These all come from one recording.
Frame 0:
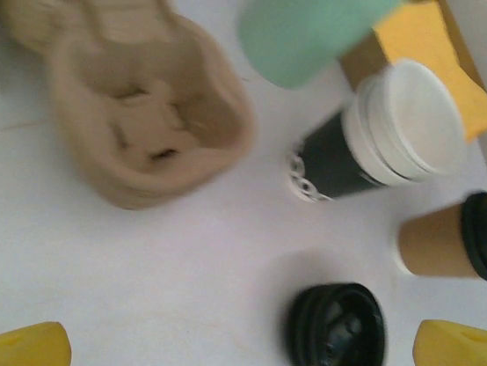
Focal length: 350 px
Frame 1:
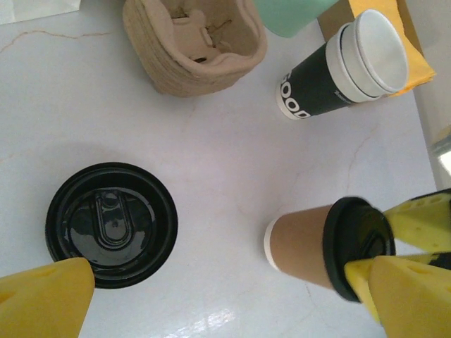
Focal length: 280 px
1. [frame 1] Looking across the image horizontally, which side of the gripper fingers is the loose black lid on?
left
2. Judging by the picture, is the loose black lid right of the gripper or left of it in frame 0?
right
